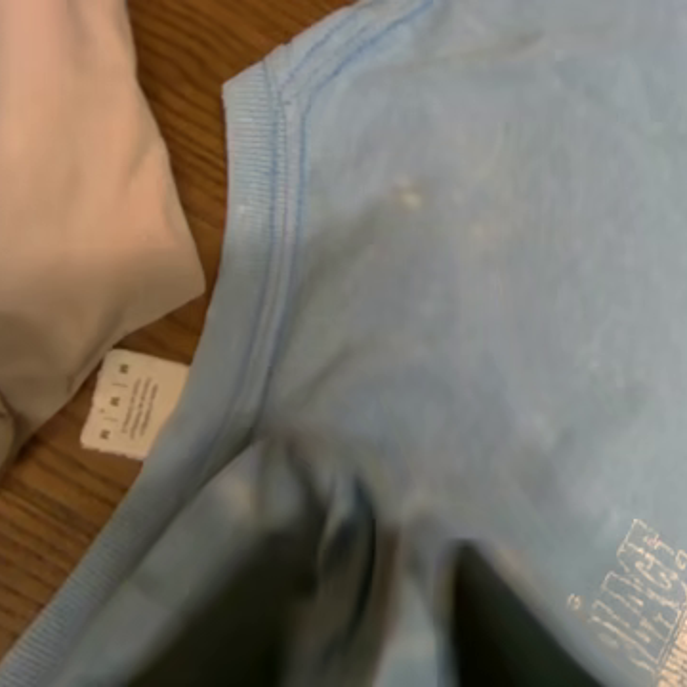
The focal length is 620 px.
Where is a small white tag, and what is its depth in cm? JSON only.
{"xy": [140, 380], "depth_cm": 16.4}
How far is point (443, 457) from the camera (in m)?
0.165
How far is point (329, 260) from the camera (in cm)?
17.1
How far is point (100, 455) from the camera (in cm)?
16.0
